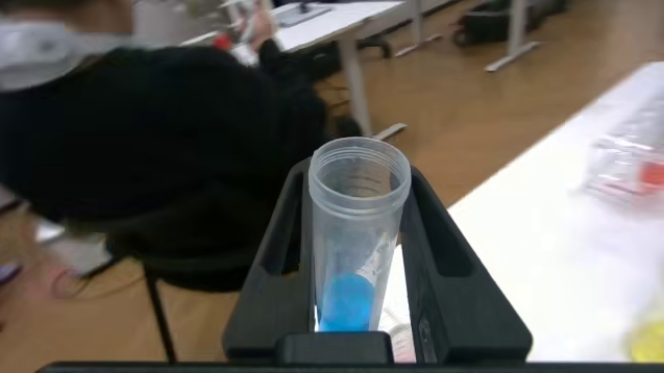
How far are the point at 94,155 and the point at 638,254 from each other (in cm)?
69.5

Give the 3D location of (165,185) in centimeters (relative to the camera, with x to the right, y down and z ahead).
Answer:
(-26.6, -0.1, 52.9)

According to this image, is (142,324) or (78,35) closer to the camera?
(78,35)

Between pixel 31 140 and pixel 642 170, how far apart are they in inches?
30.97

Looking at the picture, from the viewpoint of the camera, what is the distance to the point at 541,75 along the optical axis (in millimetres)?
2166

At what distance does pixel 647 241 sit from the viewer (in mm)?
364

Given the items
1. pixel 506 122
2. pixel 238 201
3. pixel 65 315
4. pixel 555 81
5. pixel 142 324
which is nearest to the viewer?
pixel 238 201

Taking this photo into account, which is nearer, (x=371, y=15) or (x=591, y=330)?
(x=591, y=330)

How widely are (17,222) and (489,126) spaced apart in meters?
3.06

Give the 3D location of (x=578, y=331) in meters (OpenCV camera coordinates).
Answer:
(0.225, 0.133, 0.310)

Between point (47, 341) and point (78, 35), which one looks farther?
point (47, 341)

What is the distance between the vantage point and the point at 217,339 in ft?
3.94

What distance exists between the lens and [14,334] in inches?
56.10

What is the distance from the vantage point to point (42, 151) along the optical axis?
47.8 centimetres

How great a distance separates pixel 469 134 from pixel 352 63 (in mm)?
745

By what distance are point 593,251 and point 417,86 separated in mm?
2236

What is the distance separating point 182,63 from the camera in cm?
48.4

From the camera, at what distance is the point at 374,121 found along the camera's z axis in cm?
218.8

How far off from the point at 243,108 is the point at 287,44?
1026mm

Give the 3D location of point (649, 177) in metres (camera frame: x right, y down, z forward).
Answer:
(0.355, -0.010, 0.380)

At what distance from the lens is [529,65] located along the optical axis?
7.632 ft

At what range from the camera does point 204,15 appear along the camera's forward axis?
1523 millimetres

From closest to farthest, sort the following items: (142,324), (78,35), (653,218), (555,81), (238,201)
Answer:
(653,218), (78,35), (238,201), (142,324), (555,81)
